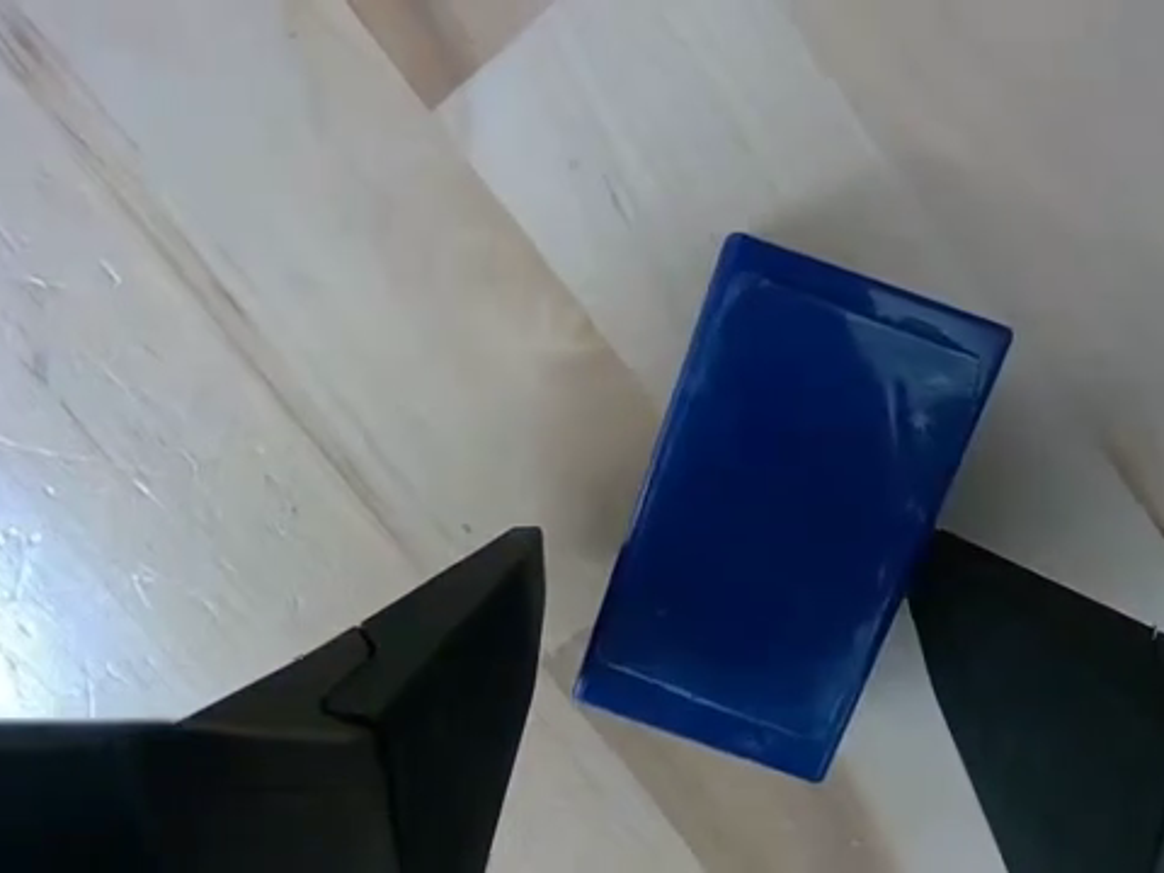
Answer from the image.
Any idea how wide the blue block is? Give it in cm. Approximately 3.1 cm.
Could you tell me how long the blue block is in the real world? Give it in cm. It comes to about 5.7 cm.
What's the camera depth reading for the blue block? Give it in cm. About 8.9 cm.
